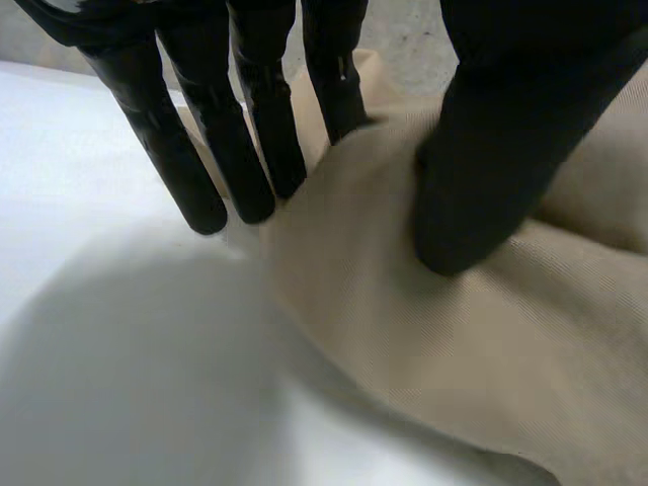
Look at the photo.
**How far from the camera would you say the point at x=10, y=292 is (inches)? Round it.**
10 in

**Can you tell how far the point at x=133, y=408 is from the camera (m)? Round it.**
0.21 m

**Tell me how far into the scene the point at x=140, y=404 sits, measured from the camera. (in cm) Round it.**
21 cm

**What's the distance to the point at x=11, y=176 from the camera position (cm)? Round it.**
34 cm

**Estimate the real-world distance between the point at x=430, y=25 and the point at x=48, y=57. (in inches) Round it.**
25 in

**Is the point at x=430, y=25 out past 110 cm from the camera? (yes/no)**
no

